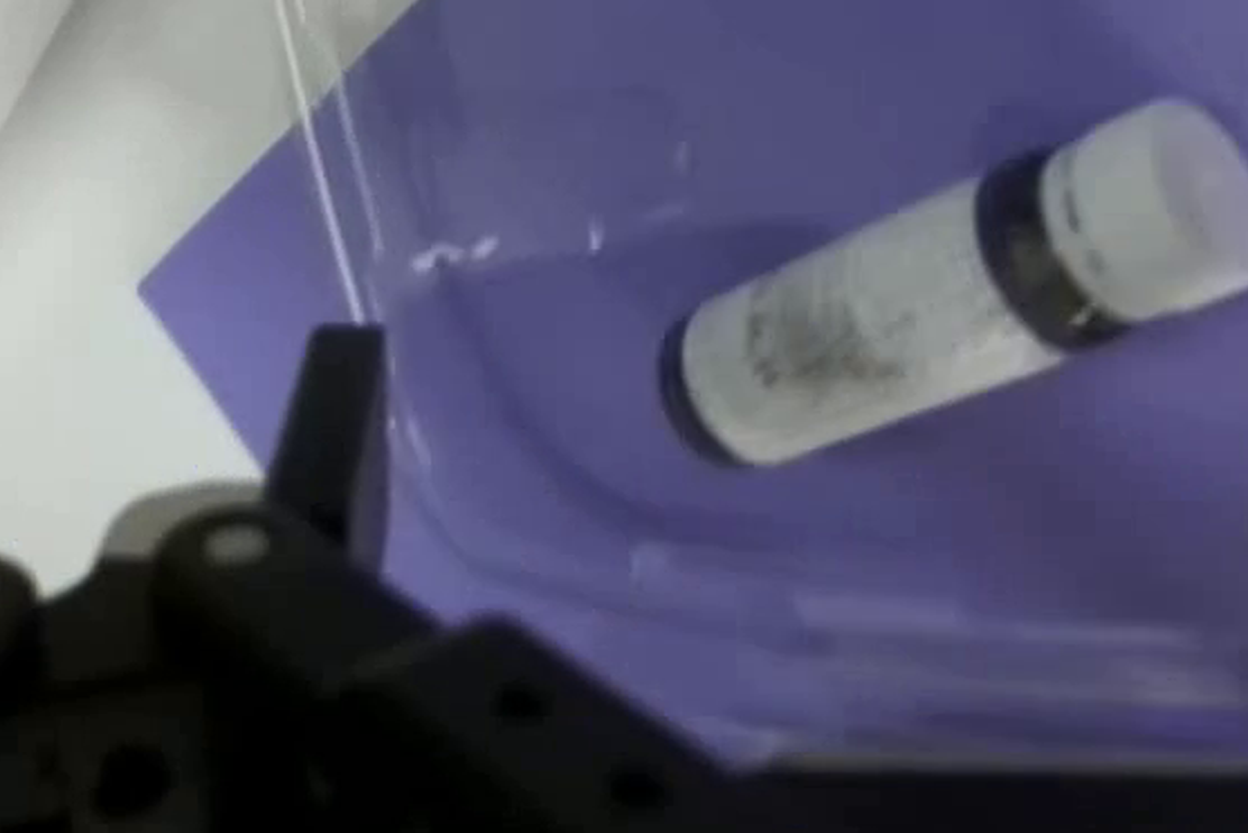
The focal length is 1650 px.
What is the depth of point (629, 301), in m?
0.257
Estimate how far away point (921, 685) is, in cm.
24.4
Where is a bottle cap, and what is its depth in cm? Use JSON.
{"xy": [1154, 209], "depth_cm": 17.3}
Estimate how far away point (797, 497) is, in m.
0.249
